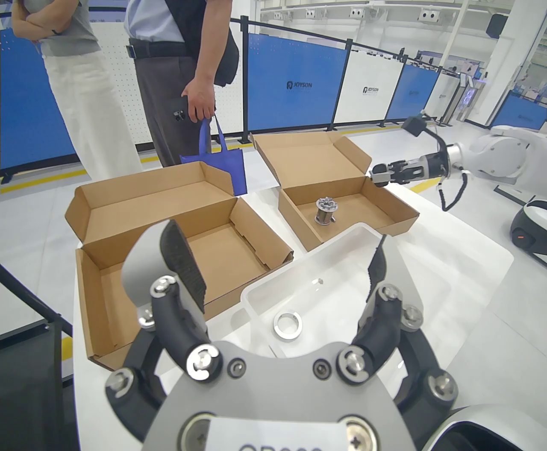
Please report the distance between the lens and the spot at [432, 211]. (Unit: cm) Just the number.
65.1

Which has the larger depth value, the spot at [439, 299] or the spot at [480, 111]?
spot at [480, 111]

Along the viewing direction, how far away is the spot at [280, 224] in cm? Just the number.
54.5

is the spot at [377, 313] further away than 20 cm from cam
No

Range to the spot at [229, 362] in cm? Just the number.
6.2

What's the range from the camera to the spot at [385, 278] in cm? Just the number.
9.1

